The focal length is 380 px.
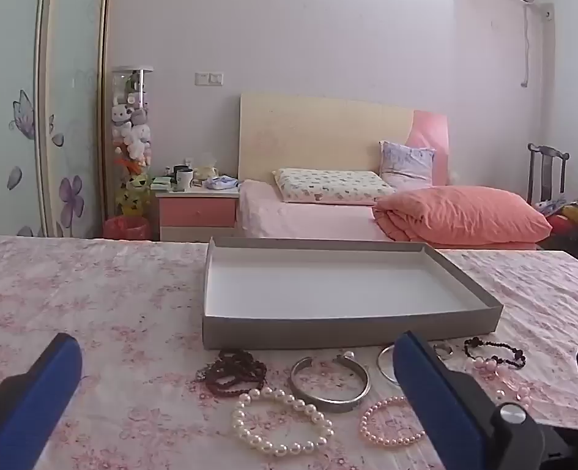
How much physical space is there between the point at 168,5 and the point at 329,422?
8.056 ft

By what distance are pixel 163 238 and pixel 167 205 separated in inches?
7.87

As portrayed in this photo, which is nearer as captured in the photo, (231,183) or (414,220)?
(414,220)

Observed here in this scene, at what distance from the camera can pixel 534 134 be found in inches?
108.01

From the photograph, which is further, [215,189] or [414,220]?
[215,189]

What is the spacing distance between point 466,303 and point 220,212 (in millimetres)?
1768

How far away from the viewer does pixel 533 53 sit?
2.507 m

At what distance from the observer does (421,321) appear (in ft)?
1.142

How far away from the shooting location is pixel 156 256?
0.506 metres

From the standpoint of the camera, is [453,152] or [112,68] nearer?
[112,68]

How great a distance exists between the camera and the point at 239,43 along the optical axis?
213.6 centimetres

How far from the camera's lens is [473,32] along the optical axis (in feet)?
7.763

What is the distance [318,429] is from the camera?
24.7 centimetres

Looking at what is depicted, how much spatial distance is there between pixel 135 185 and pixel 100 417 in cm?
203.9

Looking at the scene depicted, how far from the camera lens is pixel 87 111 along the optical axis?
6.023 feet

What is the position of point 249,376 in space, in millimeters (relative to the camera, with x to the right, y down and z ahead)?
(-31, 116, 294)

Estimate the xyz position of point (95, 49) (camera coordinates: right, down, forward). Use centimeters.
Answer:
(-113.0, -113.2, 184.7)

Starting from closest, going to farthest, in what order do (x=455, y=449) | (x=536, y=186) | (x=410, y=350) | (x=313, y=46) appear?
(x=455, y=449) < (x=410, y=350) < (x=313, y=46) < (x=536, y=186)

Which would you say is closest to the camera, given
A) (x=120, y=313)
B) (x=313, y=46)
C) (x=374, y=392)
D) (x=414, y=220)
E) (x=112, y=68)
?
(x=374, y=392)

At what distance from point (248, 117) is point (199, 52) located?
0.527m

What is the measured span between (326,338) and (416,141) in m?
2.395

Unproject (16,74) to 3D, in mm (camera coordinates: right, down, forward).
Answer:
(-1002, -615, 1044)

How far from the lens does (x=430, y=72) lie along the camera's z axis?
7.907ft
